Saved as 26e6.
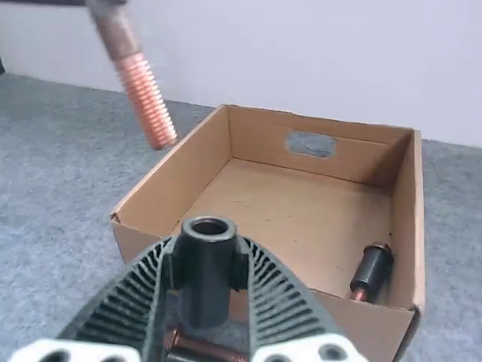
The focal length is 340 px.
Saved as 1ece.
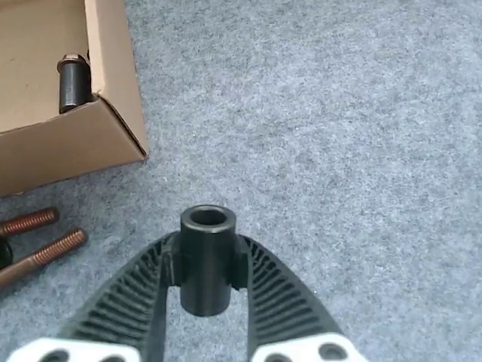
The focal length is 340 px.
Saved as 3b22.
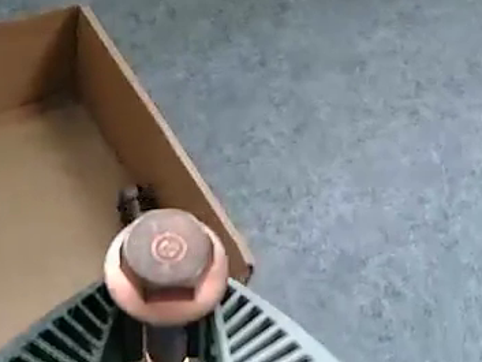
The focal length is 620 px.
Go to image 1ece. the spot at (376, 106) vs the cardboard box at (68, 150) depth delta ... 3.0 cm
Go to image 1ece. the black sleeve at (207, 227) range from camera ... 11.0 cm
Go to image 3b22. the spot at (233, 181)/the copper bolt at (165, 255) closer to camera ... the copper bolt at (165, 255)
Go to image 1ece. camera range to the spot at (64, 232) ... 19.0 cm
